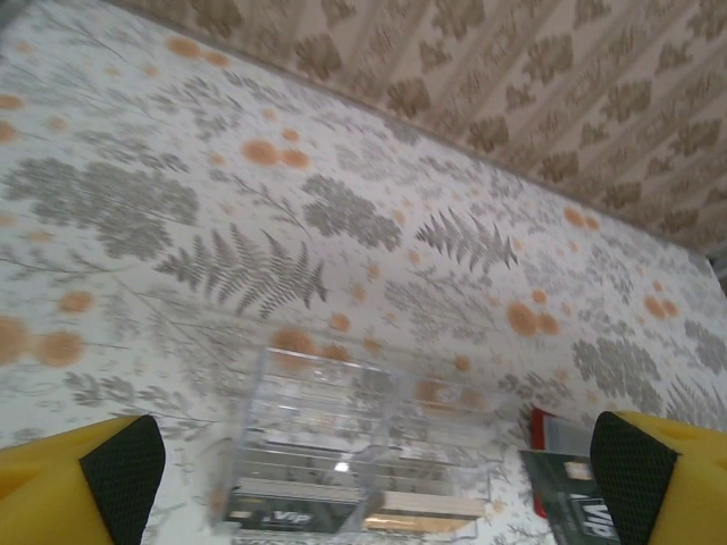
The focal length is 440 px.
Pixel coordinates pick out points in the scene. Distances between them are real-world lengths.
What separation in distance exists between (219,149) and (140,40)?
0.596 feet

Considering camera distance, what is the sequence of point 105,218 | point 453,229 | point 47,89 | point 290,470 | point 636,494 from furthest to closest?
point 453,229, point 47,89, point 105,218, point 290,470, point 636,494

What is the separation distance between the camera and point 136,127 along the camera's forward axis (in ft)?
1.486

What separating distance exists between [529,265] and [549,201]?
0.535ft

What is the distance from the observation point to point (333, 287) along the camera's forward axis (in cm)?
45.0

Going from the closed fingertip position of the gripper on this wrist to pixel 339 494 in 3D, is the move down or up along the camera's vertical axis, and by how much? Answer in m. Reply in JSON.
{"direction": "down", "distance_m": 0.114}

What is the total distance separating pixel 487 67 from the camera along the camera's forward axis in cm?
60.5

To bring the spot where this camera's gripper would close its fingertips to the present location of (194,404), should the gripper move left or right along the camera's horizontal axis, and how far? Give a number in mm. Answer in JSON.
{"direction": "left", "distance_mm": 135}

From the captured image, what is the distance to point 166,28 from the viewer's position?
55.0cm

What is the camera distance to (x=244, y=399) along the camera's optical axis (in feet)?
1.174

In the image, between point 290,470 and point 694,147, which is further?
point 694,147

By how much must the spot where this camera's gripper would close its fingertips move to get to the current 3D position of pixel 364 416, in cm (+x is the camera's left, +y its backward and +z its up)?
(0.5, -29.8, -9.2)

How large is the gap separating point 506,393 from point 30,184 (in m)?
0.491

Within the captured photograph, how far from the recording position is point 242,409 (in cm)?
35.3

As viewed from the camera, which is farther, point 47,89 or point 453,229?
point 453,229

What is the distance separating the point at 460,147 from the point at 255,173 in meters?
0.356

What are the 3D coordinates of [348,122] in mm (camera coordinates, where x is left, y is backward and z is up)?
(26, -600, 205)

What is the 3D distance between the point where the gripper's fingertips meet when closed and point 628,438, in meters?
0.048

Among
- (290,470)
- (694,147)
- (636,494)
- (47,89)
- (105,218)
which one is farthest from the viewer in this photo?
(694,147)

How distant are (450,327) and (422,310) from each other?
3.7cm

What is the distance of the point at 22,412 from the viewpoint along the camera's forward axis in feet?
0.965

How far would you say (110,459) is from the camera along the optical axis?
77mm

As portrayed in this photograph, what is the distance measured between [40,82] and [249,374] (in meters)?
0.361

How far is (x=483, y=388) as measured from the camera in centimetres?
46.0

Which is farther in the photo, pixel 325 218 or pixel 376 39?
pixel 376 39

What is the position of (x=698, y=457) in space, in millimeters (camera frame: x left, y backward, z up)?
(-52, -68, -29)

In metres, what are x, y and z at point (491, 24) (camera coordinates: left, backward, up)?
(-0.158, -0.560, 0.318)
